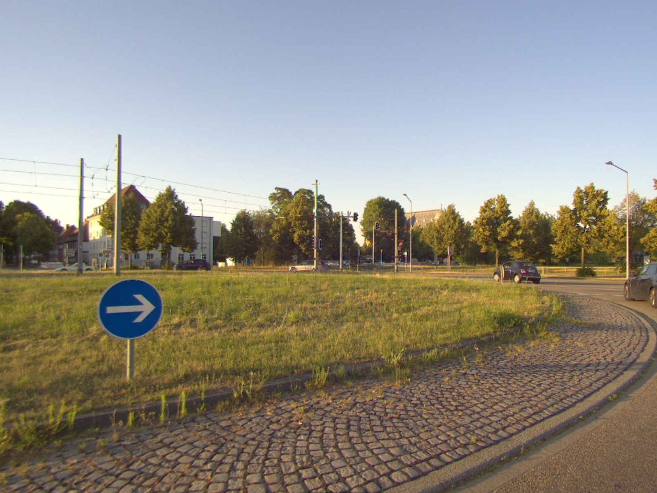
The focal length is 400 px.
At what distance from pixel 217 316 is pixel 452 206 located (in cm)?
5964

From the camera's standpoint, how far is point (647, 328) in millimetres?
7989

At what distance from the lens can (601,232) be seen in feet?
129

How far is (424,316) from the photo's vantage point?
7.91 metres

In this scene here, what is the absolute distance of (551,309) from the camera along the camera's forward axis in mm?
9527

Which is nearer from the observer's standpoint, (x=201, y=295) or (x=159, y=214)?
(x=201, y=295)

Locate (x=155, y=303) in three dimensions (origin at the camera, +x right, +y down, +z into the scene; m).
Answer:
(-1.81, 0.58, 4.32)

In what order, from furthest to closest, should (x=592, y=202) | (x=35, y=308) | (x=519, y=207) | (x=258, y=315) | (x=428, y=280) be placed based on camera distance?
(x=519, y=207), (x=592, y=202), (x=428, y=280), (x=35, y=308), (x=258, y=315)

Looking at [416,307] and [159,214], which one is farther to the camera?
[159,214]

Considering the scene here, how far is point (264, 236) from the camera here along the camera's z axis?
7605 centimetres

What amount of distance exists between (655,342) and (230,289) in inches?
395

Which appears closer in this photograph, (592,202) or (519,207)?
(592,202)

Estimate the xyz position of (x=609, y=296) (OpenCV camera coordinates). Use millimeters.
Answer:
(10537, 1799, 14765)

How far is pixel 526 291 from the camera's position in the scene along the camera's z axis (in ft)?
43.6

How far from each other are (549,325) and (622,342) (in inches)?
53.9

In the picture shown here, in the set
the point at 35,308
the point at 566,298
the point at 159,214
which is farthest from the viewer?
the point at 159,214

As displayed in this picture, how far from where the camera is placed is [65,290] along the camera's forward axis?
11759 millimetres

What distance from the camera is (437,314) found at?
8.32m

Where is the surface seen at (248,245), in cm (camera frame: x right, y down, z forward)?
(-1434, -10, 7290)

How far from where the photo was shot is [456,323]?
7.22 m

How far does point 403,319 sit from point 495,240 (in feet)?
152

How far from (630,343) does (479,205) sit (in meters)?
46.1

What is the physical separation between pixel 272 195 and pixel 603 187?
47.4 meters
